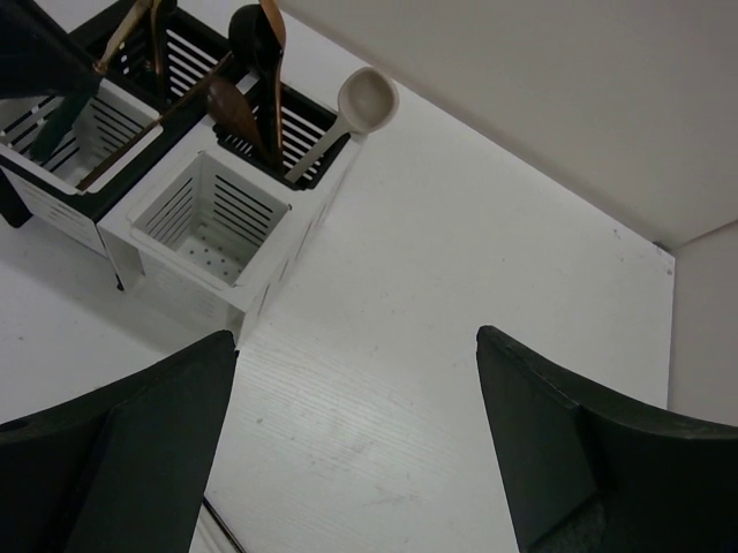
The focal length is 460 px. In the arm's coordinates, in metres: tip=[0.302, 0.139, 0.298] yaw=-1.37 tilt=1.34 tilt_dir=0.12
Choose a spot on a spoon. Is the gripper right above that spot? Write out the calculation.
Spoon: at (228, 108)
Spot straight below the gripper: (258, 438)
Offset right in the picture ≈ -0.059 m
Offset up in the picture ≈ 0.206 m
Picture right, in the arm's axes = (cos(yaw), sin(yaw)) = (cos(-1.37), sin(-1.37)) = (0.199, -0.980)
Picture up, in the arm's axes = (-sin(yaw), cos(yaw)) = (0.980, 0.199)
Move = offset right × picture right + offset up × picture up = -0.059 × (0.199, -0.980) + 0.206 × (0.980, 0.199) = (0.190, 0.099) m
Target = tip + move = (0.302, 0.139) + (0.190, 0.099) = (0.492, 0.238) m
Length of the move = √(0.190² + 0.099²) = 0.214 m
Lined up (within 0.02 m)? 0.214 ≥ 0.02, so no
